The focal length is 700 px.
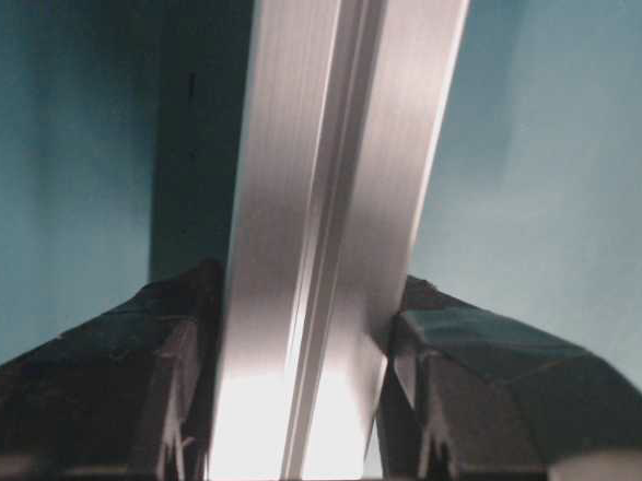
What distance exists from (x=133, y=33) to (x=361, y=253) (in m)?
0.071

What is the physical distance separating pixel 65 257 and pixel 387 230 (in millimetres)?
86

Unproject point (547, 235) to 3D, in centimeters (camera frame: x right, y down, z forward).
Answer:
(5.6, -0.1, 17.3)

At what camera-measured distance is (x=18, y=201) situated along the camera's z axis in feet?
0.512

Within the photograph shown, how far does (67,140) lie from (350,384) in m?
0.082

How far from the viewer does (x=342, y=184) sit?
0.111 m

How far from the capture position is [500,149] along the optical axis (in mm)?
164

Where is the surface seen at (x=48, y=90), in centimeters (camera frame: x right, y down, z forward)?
(-5.8, -3.2, 14.7)

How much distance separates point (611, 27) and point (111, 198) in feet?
0.386

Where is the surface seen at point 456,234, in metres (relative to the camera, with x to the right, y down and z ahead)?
(0.033, -0.001, 0.172)

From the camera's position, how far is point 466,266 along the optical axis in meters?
0.176

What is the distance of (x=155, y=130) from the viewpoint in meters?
0.151

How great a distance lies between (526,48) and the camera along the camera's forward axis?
15.4cm

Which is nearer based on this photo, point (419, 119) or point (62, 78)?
point (419, 119)

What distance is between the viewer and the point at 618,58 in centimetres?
15.6

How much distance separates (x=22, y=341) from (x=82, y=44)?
78 mm

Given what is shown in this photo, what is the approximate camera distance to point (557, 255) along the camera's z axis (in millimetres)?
175

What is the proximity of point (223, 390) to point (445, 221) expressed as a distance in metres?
0.077

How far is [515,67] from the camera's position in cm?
15.6

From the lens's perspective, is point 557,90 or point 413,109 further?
point 557,90
